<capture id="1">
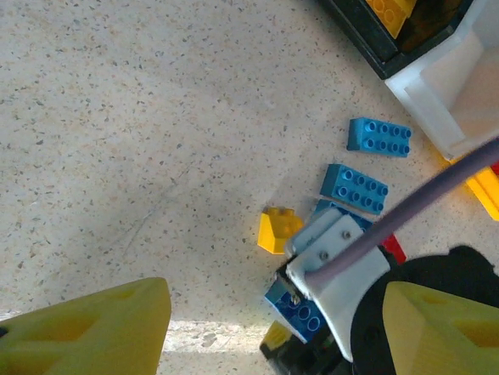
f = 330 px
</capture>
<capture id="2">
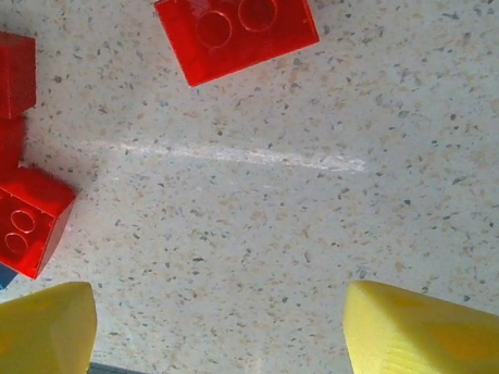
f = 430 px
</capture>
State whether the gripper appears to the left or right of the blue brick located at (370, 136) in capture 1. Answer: Left
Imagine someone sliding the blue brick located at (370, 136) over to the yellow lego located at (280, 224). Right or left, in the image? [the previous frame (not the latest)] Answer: Left
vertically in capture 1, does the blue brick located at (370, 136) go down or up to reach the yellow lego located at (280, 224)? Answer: Down
